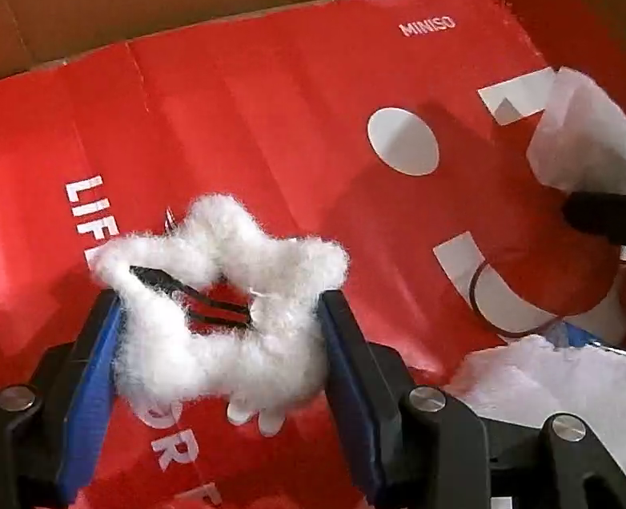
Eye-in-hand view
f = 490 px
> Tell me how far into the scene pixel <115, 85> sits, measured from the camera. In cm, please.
16.4
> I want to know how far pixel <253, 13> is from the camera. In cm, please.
19.2
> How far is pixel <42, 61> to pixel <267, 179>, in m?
0.099
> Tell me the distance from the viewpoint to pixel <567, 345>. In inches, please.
6.2
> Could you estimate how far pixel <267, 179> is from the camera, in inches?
6.6
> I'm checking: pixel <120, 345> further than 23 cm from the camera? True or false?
false
